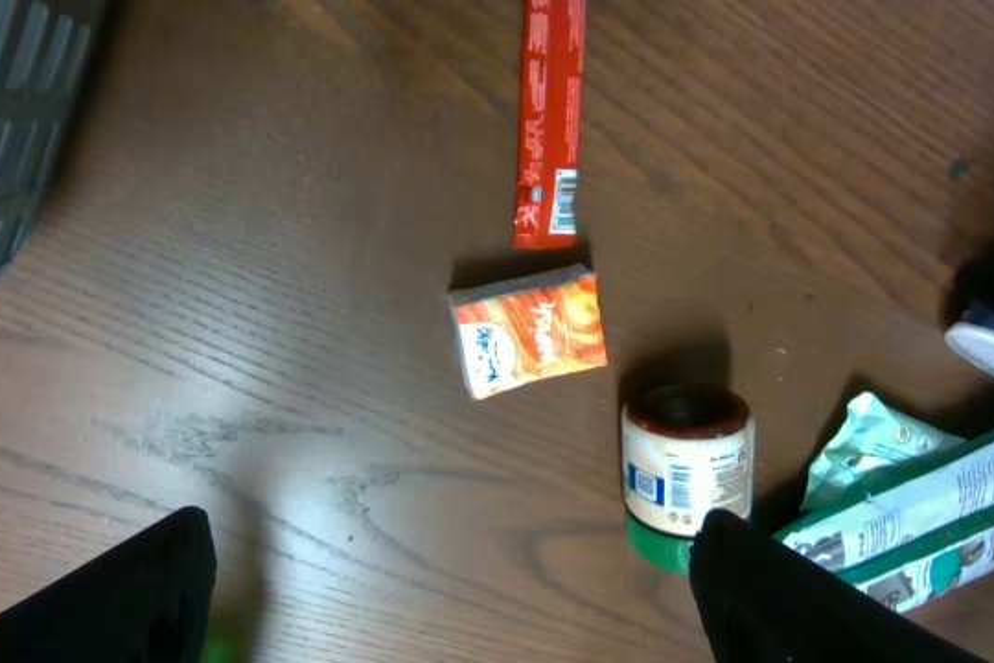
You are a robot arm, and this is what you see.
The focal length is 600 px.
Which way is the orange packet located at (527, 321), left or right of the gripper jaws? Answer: Easy: right.
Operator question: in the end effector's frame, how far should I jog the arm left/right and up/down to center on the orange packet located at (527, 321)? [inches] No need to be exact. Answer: It's 2 inches right and 2 inches down in the gripper's frame.
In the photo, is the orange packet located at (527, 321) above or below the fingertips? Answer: In the photo, the orange packet located at (527, 321) is above the fingertips.
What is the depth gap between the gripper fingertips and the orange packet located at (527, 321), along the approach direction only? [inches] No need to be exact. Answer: Still 8 inches.
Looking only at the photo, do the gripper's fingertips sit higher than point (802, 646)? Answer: Yes.
